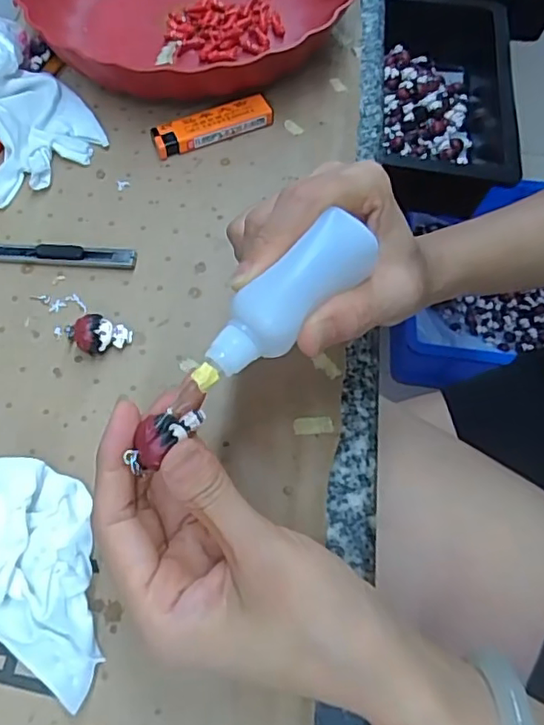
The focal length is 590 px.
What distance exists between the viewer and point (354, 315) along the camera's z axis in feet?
0.755

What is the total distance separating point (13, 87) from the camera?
363mm

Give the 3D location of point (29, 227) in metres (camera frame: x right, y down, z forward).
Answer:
(-0.148, -0.082, 0.333)

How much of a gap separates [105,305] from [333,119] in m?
0.203

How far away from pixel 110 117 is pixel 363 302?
0.249 metres

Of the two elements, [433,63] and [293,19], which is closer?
[293,19]

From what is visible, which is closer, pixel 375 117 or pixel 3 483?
pixel 3 483

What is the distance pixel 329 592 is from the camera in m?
0.210

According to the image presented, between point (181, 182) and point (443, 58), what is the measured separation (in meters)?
0.601

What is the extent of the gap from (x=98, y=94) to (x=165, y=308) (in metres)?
0.180

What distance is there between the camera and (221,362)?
8.59 inches

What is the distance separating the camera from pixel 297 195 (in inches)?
8.81

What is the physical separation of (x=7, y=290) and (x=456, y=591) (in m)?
0.290

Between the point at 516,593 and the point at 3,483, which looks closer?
the point at 3,483

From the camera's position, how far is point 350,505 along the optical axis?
291 millimetres

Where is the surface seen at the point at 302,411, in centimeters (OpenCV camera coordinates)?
(1.3, 2.1, 30.4)

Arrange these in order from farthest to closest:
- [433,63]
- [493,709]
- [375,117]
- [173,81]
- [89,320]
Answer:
[433,63] → [375,117] → [173,81] → [89,320] → [493,709]

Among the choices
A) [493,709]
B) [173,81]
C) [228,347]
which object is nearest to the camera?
[228,347]

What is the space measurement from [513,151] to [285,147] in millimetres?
353

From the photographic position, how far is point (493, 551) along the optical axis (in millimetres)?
351

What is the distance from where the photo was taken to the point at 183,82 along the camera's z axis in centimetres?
33.7

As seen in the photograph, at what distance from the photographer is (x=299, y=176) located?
36.2 cm

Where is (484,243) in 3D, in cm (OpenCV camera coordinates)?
(11.5, -6.8, 33.2)
